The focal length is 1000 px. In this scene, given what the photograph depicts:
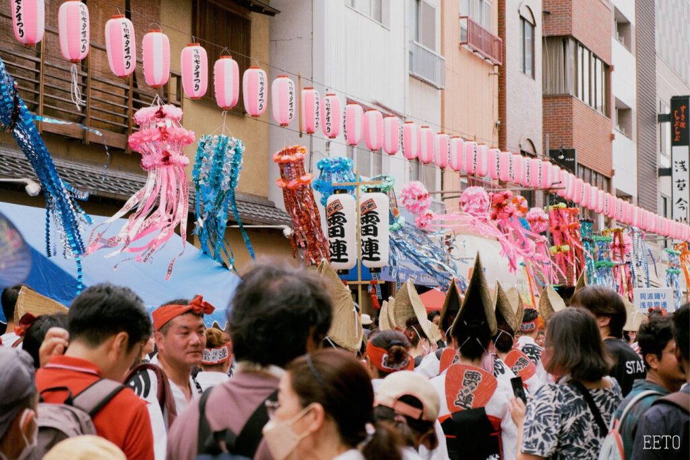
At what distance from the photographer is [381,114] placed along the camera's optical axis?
62.6 feet

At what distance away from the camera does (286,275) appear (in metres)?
3.51

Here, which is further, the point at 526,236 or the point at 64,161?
the point at 526,236

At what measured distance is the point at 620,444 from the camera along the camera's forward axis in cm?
429

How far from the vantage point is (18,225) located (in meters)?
11.3

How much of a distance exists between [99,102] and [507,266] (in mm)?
14180

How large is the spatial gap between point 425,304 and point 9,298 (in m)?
9.01

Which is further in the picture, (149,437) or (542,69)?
(542,69)

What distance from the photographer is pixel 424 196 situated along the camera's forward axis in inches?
771

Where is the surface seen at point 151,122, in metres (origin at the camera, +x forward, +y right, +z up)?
(12.23, -2.37, 1.32)

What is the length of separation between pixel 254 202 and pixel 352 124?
2431 mm

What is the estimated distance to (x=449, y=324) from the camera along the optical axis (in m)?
6.93

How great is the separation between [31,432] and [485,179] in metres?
24.5

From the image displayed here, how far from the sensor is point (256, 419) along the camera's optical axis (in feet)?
10.9

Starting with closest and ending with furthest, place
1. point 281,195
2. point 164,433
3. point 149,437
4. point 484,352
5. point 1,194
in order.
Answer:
1. point 149,437
2. point 164,433
3. point 484,352
4. point 1,194
5. point 281,195

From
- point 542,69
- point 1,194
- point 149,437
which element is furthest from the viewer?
point 542,69

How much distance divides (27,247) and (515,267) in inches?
505

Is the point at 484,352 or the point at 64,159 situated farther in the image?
the point at 64,159

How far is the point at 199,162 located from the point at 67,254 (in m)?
2.98

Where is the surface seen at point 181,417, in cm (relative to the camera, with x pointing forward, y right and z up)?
(343, -56, -65)

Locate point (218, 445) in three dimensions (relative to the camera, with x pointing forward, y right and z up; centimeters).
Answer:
(330, -42, -71)

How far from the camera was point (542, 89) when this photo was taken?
32.6 meters

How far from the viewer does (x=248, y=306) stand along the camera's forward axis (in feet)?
11.3
